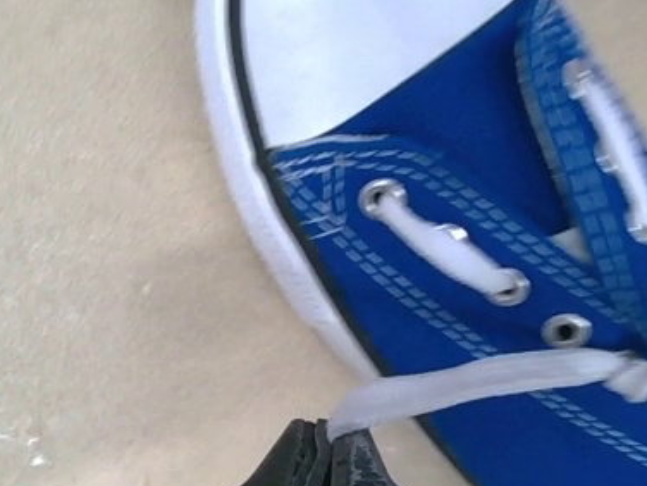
Q1. nearer the camera? the point at (169, 285) or the point at (377, 78)
[A] the point at (169, 285)
[B] the point at (377, 78)
A1. B

Q2. Less than 0.3 meters between the lens and the point at (436, 62)?
[A] Yes
[B] No
A2. A

Q3. What's the camera depth reading for the point at (260, 23)?
[A] 0.156 meters
[B] 0.090 meters
[C] 0.270 meters
[D] 0.469 meters
A3. A

Q4. What's the distance to the point at (384, 52) from the camera position?
[A] 0.154 meters
[B] 0.082 meters
[C] 0.023 meters
[D] 0.044 meters
A4. A

Q5. Estimate the distance between the camera and the point at (573, 56).
[A] 0.075 meters
[B] 0.158 meters
[C] 0.109 meters
[D] 0.052 meters
A5. B

